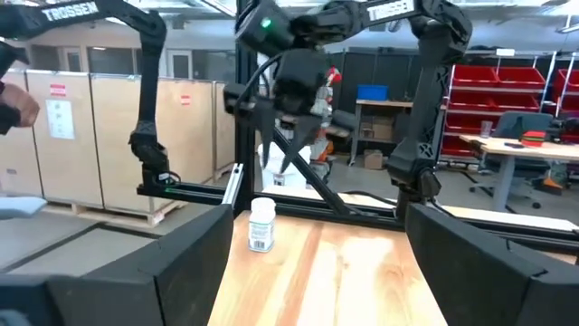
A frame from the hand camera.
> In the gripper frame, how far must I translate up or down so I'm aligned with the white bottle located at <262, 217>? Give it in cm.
Down 19.8 cm
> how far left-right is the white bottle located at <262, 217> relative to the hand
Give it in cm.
Left 5.7 cm
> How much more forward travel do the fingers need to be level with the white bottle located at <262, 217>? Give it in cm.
32.6 cm
